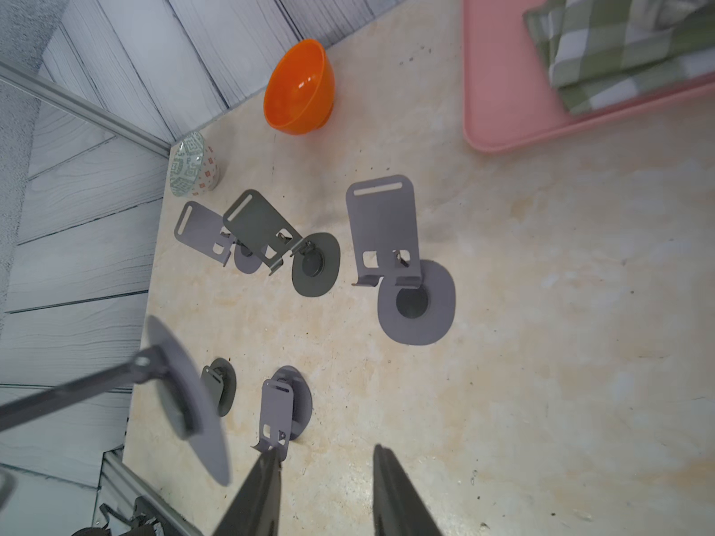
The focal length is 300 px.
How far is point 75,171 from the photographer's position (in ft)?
1.971

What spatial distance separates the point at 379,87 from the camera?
1.310 ft

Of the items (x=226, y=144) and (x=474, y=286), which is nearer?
(x=474, y=286)

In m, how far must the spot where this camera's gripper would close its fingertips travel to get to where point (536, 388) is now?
0.226

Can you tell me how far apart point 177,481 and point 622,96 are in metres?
0.724

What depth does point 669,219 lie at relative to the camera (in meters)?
0.238

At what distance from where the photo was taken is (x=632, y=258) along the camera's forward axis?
0.799 ft

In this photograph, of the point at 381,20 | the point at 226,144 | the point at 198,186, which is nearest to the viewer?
the point at 381,20

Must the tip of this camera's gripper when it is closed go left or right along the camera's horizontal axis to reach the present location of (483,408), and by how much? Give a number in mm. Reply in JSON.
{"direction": "right", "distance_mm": 118}

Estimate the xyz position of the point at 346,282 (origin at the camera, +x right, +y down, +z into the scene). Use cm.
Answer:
(-1.5, 1.9, 36.9)

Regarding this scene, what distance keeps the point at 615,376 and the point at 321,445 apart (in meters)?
0.283

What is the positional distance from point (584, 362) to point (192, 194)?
583 millimetres

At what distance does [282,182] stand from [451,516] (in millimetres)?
436

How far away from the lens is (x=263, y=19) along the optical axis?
45.5 cm

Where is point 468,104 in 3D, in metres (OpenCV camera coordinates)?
(0.110, -0.153, 0.326)

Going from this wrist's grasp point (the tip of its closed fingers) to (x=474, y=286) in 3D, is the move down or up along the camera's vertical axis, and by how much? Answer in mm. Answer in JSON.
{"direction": "up", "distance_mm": 38}

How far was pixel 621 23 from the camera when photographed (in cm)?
26.3

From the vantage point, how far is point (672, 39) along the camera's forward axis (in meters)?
0.243

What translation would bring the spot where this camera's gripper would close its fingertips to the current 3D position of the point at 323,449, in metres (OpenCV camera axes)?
(-0.033, 0.146, 0.252)

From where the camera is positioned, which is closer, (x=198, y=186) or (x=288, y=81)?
(x=288, y=81)

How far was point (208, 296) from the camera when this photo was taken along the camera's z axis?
1.713ft

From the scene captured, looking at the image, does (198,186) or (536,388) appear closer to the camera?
(536,388)

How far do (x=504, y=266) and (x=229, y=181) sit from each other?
18.82 inches

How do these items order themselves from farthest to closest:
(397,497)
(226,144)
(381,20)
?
(226,144) → (381,20) → (397,497)

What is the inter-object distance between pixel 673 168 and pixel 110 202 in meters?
0.899

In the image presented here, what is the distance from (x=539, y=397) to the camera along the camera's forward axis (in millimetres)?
253

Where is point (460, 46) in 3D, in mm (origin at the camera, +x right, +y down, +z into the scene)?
(108, -222, 351)
